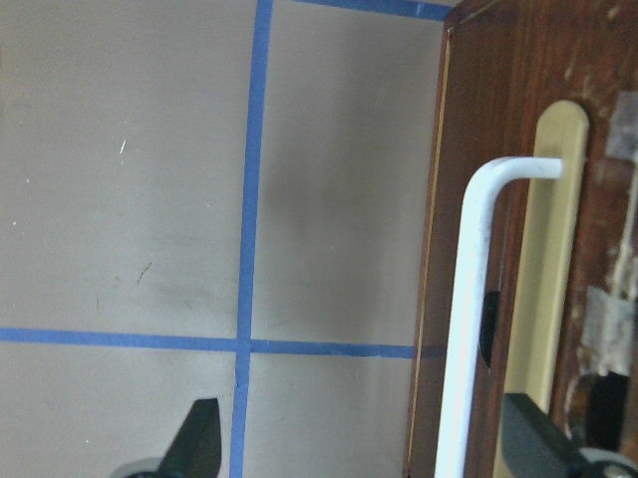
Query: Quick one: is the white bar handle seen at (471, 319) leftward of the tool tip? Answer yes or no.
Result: no
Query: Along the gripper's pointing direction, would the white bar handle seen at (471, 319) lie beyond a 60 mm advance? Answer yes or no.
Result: no
